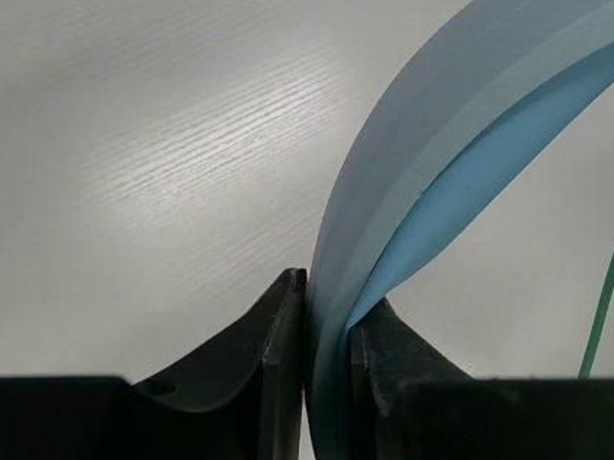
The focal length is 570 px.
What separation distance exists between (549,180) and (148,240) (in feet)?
1.060

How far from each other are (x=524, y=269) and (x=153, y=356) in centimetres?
28.4

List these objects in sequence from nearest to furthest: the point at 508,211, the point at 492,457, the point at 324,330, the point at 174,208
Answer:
the point at 492,457
the point at 324,330
the point at 174,208
the point at 508,211

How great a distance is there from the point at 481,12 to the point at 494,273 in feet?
1.165

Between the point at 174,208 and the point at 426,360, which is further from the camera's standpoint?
the point at 174,208

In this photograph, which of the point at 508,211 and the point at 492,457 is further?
the point at 508,211

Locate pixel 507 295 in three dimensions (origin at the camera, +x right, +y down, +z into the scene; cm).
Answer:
(15.6, 5.1, 43.3)

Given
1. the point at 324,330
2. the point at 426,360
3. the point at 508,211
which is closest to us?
the point at 426,360

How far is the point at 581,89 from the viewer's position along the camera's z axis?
4.06 inches

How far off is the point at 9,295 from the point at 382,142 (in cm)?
30.8

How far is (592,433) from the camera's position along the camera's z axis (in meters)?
0.031

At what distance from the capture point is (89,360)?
0.347 m

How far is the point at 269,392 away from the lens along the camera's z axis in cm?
8.2

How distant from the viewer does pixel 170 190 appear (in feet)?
1.244

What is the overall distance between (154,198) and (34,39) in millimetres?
128

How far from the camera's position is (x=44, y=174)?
36.1 centimetres

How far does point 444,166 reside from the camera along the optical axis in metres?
0.096

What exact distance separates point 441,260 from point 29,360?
27.9 centimetres

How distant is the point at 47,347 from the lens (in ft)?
1.126

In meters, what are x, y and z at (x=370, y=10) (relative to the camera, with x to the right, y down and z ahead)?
(0.051, -0.176, 0.449)

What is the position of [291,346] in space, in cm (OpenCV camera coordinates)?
(-0.3, 2.2, 10.7)

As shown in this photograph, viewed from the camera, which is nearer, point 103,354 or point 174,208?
point 103,354

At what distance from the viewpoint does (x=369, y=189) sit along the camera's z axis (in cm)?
10.1
